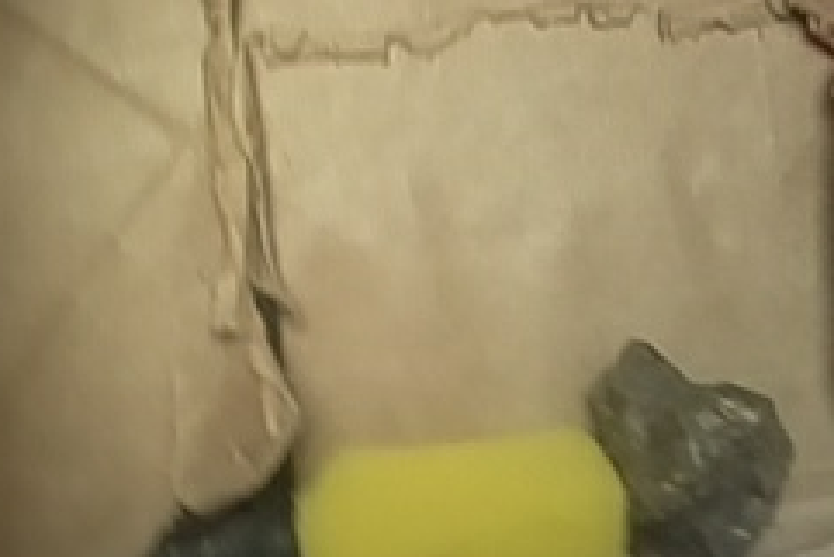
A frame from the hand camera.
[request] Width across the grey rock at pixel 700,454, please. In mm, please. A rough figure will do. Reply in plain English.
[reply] That'd be about 32 mm.
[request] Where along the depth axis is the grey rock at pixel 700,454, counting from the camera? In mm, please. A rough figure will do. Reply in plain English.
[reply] The camera is 179 mm from the grey rock at pixel 700,454.
